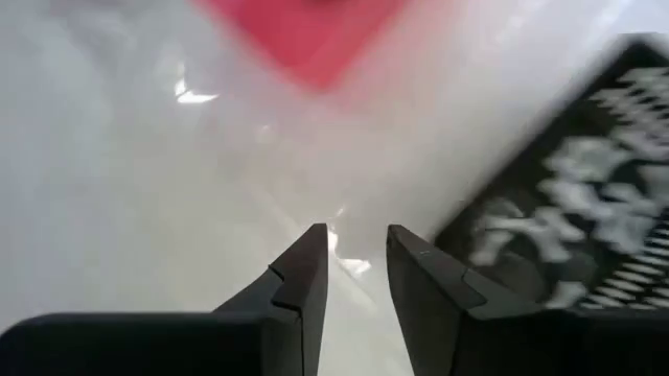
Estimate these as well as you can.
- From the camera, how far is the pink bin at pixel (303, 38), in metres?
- The depth is 0.262 m.
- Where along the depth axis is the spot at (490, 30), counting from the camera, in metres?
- Its depth is about 0.235 m.
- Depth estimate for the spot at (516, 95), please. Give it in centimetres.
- It's about 23.0 cm away.
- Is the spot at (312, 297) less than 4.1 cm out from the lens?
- No
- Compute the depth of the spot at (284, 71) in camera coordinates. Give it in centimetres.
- I'd say 26.5 cm.
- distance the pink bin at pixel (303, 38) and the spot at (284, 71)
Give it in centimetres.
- The distance is about 2.9 cm.
